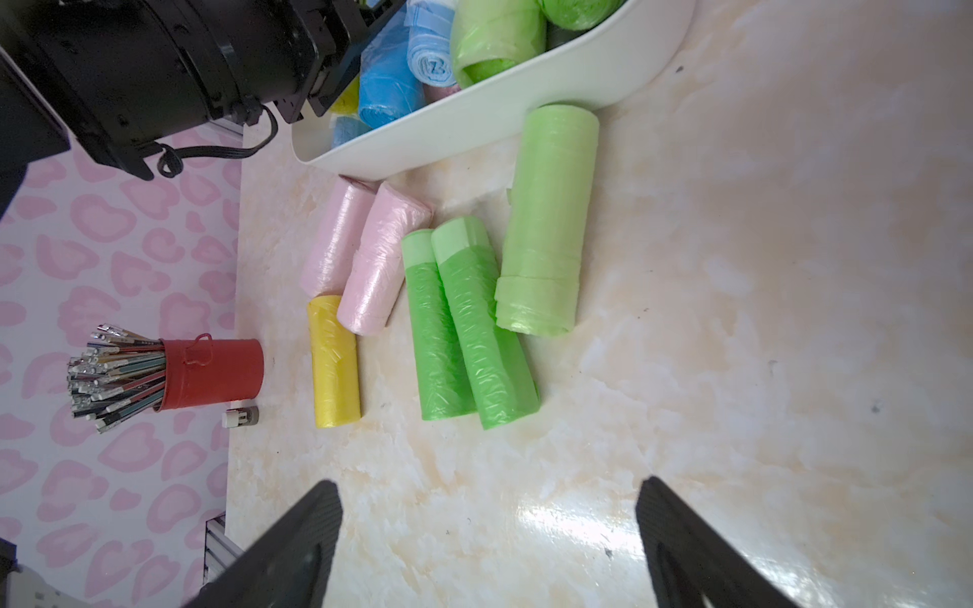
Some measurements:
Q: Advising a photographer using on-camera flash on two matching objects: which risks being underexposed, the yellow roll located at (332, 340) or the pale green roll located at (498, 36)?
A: The yellow roll
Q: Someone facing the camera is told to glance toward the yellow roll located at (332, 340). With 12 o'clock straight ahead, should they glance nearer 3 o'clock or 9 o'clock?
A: 3 o'clock
